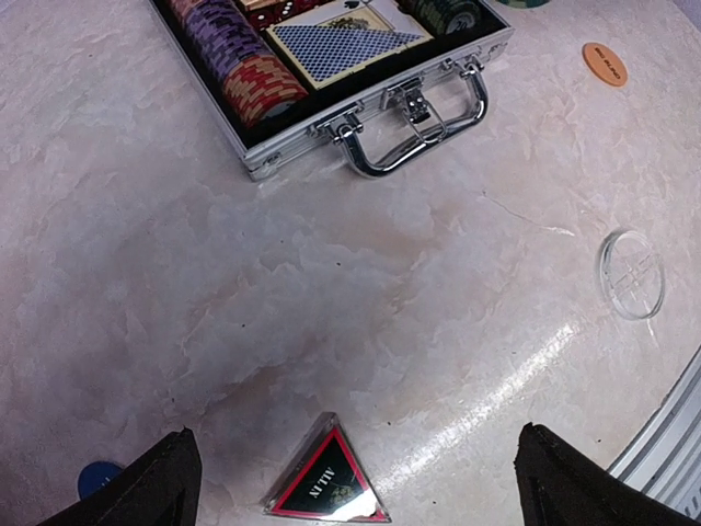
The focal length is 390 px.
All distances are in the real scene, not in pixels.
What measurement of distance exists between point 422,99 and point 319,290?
0.126 meters

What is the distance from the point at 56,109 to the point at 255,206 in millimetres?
199

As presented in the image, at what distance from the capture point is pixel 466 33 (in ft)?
0.698

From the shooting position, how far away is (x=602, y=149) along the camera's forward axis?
24.0 cm

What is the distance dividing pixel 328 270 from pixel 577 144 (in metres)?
0.201

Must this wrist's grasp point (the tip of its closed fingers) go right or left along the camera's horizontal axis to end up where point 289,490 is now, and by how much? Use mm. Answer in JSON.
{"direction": "left", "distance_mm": 33}

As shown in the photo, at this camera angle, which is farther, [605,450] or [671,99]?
[671,99]

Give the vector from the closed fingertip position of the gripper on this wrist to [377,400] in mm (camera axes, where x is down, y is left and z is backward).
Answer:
(22, -12, -103)

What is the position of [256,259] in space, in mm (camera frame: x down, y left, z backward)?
(-2, 52, -210)

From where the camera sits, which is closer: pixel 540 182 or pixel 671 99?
pixel 540 182

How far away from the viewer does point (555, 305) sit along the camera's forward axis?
0.700 feet

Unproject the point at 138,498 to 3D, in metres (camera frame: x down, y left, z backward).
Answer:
(0.050, 0.045, -0.063)

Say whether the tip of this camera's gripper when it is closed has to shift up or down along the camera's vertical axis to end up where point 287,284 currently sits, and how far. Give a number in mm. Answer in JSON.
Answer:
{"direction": "up", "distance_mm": 39}

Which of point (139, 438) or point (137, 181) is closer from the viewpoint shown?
point (139, 438)

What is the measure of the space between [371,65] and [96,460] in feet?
0.958

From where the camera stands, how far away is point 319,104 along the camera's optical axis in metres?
0.197

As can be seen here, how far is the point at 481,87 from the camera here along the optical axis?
21.9cm

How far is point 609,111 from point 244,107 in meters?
0.276

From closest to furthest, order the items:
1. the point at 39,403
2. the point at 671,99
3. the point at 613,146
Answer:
the point at 39,403
the point at 613,146
the point at 671,99

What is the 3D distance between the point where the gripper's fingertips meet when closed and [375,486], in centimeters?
11.7

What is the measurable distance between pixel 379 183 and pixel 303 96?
0.218 ft

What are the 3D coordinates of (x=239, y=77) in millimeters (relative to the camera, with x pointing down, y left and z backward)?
(-101, 61, -187)

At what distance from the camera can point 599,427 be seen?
0.198m

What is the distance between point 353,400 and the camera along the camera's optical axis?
0.647 ft

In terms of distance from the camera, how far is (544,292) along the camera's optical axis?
0.705 feet

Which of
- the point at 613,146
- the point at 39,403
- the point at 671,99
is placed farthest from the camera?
the point at 671,99

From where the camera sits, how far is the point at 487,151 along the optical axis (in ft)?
0.762
